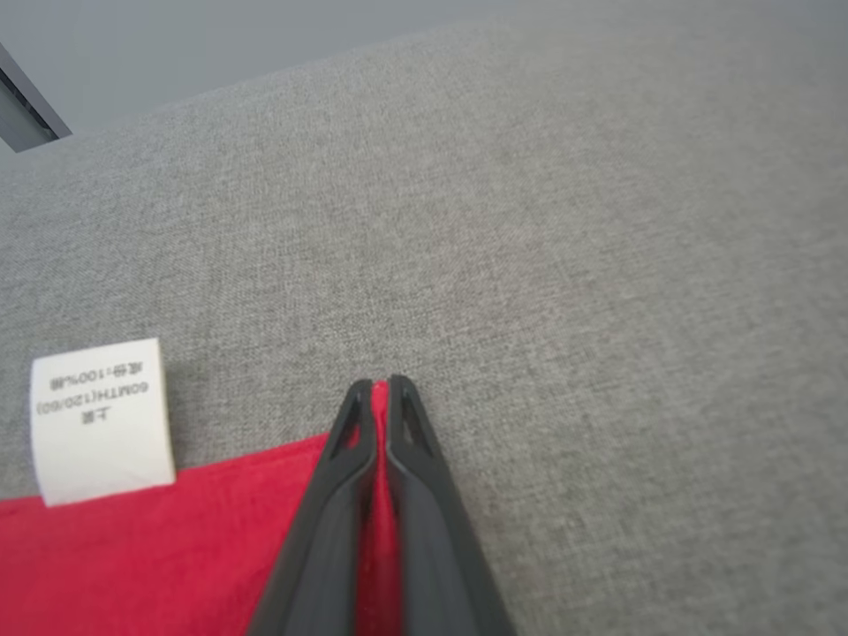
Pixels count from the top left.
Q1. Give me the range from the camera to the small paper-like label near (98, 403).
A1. ~9 cm

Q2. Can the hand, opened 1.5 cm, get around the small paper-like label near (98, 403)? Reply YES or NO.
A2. NO

